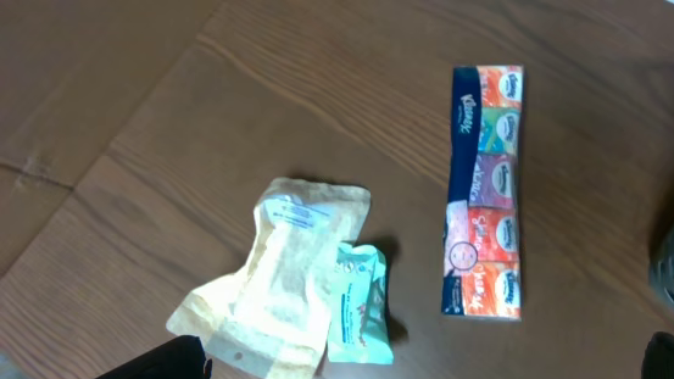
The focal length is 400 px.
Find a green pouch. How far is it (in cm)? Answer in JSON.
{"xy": [358, 345], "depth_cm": 39.1}
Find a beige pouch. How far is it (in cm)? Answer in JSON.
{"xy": [256, 315], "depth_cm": 41.8}
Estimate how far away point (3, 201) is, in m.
0.518
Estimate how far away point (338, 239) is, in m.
0.444
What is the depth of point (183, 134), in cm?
51.2
